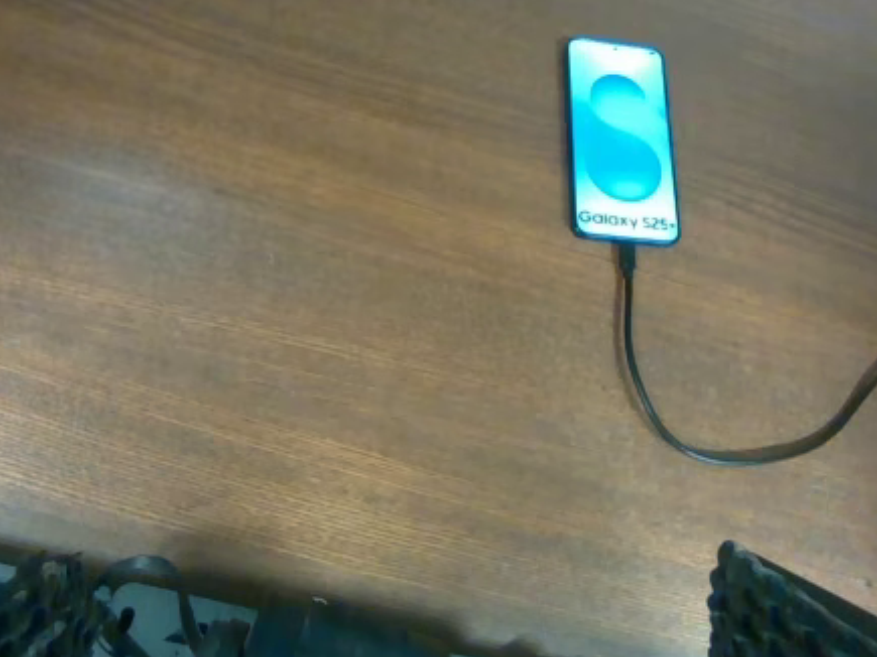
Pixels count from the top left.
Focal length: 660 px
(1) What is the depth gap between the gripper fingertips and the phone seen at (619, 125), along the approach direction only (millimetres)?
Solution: Approximately 414 millimetres
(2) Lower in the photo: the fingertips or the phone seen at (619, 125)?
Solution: The fingertips
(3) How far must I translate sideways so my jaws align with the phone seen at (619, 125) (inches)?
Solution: Right: 5.8 inches
